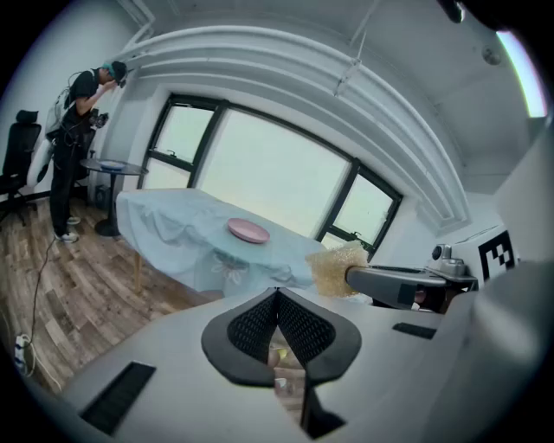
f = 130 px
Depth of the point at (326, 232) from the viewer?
approx. 1.54 meters
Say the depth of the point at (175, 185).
approx. 1.45 meters
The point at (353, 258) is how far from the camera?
approx. 0.14 meters
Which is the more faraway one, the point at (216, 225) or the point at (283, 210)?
the point at (283, 210)
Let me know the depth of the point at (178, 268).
approx. 0.47 meters
